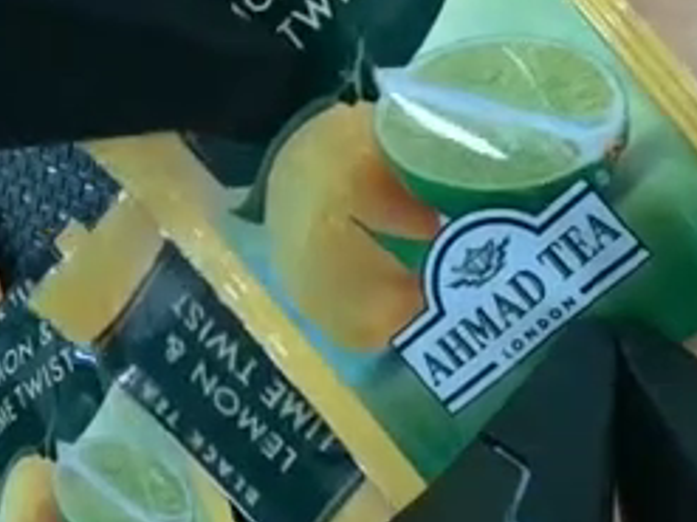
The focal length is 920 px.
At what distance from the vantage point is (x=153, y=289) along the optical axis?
0.490 feet

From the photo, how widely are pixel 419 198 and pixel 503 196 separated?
1.1 centimetres

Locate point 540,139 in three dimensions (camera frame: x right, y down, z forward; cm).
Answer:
(2.2, -1.4, 10.2)

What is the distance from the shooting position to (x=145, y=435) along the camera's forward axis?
0.155 metres

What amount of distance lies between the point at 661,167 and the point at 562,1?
22mm

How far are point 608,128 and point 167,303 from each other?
0.076m

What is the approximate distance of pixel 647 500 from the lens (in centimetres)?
8.7

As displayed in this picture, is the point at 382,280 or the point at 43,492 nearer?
the point at 382,280

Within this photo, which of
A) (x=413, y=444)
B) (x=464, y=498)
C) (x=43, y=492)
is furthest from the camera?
(x=43, y=492)

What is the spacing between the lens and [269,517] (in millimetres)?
139

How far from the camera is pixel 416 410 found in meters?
0.119

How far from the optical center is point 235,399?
0.140m

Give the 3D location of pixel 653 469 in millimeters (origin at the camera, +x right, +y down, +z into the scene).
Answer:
(28, 20, 83)

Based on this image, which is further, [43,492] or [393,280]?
[43,492]

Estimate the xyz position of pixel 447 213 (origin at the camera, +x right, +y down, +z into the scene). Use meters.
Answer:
(0.012, -0.006, 0.109)

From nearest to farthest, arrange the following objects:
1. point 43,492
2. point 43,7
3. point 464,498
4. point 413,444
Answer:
1. point 464,498
2. point 43,7
3. point 413,444
4. point 43,492

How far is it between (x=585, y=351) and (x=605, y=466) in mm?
25

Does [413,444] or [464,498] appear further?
[413,444]

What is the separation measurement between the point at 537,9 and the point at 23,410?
0.387 feet

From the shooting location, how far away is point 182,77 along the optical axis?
10.6cm

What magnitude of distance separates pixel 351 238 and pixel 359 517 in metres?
0.039

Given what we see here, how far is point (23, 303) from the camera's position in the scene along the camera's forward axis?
0.173 meters

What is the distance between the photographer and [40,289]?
16.9 cm
